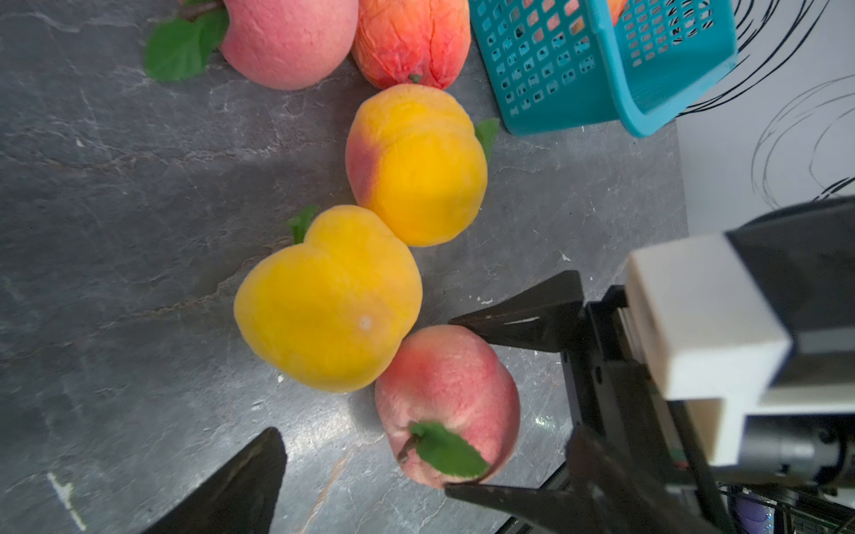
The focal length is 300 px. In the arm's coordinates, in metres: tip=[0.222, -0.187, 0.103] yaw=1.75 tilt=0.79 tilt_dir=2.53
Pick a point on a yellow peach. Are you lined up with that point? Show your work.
Yellow peach: pixel (328, 305)
Spot straight below the gripper: (327, 371)
Offset right in the image ≈ -0.022 m
Offset up in the image ≈ 0.039 m
Image right, in the arm's axes = (cos(yaw), sin(yaw)) = (cos(1.75), sin(1.75)) = (-0.178, 0.984)
Image up, in the arm's axes = (-sin(yaw), cos(yaw)) = (-0.984, -0.178)
Move = offset right · image right + offset up · image up = -0.022 · (-0.178, 0.984) + 0.039 · (-0.984, -0.178) = (-0.034, -0.029) m
Target = tip + move = (0.222, -0.187) + (-0.034, -0.029) = (0.188, -0.216) m
Length of the move = √((-0.034)² + (-0.029)²) = 0.045 m
Lined up (within 0.02 m)? 0.045 ≥ 0.02, so no
